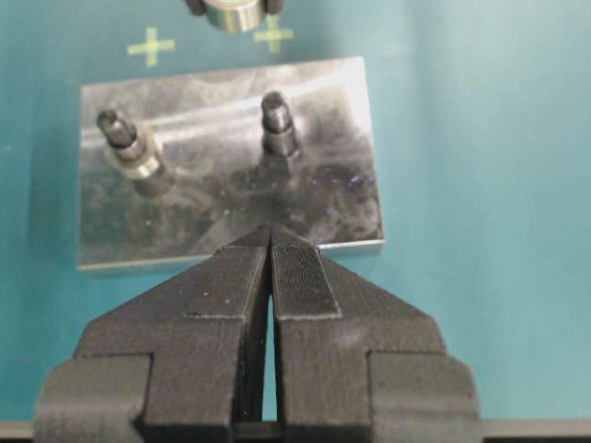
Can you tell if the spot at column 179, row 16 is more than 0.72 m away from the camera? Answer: No.
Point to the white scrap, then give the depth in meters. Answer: The camera can't see the white scrap from here.
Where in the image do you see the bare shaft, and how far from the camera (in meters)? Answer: column 277, row 125, 0.251 m
